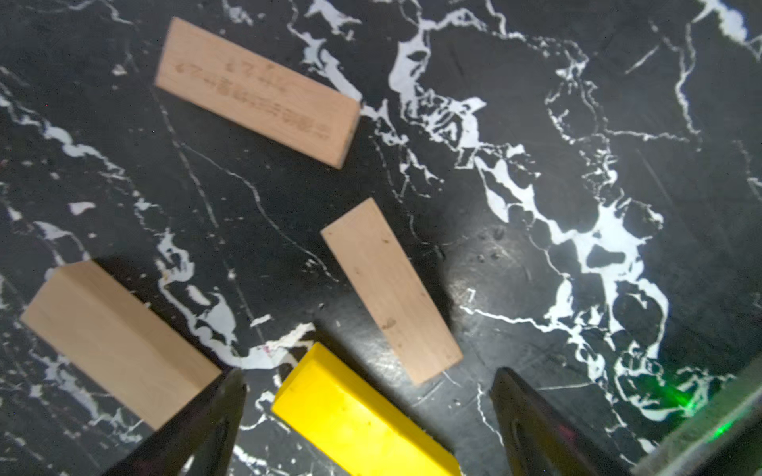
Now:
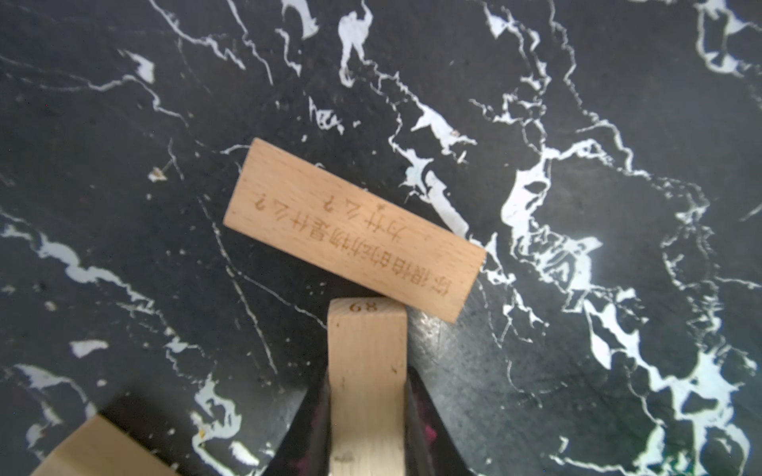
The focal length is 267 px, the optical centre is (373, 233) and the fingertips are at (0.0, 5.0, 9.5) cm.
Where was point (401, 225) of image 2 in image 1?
[287, 81]
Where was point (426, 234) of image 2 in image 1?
[307, 88]
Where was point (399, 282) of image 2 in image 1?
[288, 129]
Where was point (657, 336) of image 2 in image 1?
[552, 189]
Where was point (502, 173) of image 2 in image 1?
[386, 46]
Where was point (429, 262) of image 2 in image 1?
[311, 112]
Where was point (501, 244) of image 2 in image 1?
[391, 109]
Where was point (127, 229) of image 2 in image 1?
[102, 113]
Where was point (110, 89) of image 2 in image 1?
[84, 8]
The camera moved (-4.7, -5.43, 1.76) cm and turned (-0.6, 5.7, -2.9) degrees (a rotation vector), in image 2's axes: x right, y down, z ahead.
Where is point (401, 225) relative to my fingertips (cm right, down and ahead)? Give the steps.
In image 1: (287, 81)
Lens distortion: small
Without the rotation = (287, 81) rotated by (0.6, -5.7, 2.9) degrees = (264, 67)
Disparity in y = 67 - 225 = -158 px
Pixels from centre = 67 - 233 = -166 px
Depth = (focal length * move down - pixels from centre * move ahead) / disparity = (267 * (-5.43) - (-166) * 1.76) / (-158) = (-1449.81 - (-292.16)) / (-158) = -1157.65 / (-158) = 7.3 cm
Right of the camera = (x - centre x) * depth / focal length = (401 - 373) * 7.3 / 267 = 0.8 cm
Down from the camera = (y - centre y) * depth / focal length = (225 - 233) * 7.3 / 267 = -0.2 cm
Offset = (right, down, depth) - fingertips = (0.8, -0.2, 7.3) - (0.0, 5.0, 9.5) = (0.8, -5.2, -2.2) cm
Between the fingers? no
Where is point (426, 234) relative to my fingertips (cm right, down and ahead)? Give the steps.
In image 1: (307, 88)
Lens distortion: small
Without the rotation = (307, 88) rotated by (0.6, -5.7, 2.9) degrees = (285, 76)
Disparity in y = 76 - 234 = -158 px
Pixels from centre = 76 - 233 = -157 px
Depth = (focal length * move down - pixels from centre * move ahead) / disparity = (267 * (-5.43) - (-157) * 1.76) / (-158) = (-1449.81 - (-276.32)) / (-158) = -1173.49 / (-158) = 7.4 cm
Right of the camera = (x - centre x) * depth / focal length = (426 - 373) * 7.4 / 267 = 1.5 cm
Down from the camera = (y - centre y) * depth / focal length = (234 - 233) * 7.4 / 267 = 0.0 cm
Offset = (right, down, depth) - fingertips = (1.5, 0.0, 7.4) - (0.0, 5.0, 9.5) = (1.5, -5.0, -2.1) cm
Between the fingers? no
